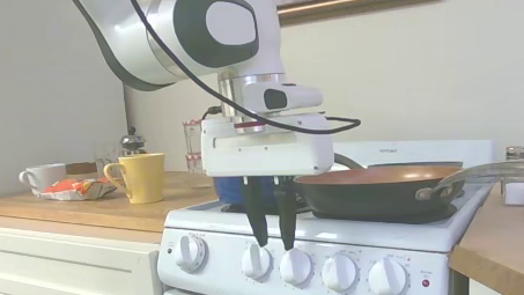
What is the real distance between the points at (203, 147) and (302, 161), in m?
0.169
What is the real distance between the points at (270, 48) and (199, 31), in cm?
11.4
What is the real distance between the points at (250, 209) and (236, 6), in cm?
26.1
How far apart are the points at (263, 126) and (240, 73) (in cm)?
6.9
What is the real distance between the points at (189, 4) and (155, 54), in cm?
6.9
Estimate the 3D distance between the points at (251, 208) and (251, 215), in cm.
1.0
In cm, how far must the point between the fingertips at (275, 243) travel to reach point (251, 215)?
5.0
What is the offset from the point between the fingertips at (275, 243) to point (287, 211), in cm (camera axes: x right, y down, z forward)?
1.7, -4.6, -2.9
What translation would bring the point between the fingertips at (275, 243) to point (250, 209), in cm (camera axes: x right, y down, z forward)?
-3.4, -4.5, 0.0
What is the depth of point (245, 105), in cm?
54.9
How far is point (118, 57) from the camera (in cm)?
52.1
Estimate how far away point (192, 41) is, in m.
0.461
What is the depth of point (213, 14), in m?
0.467
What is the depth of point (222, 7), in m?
0.476
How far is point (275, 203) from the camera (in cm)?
59.1
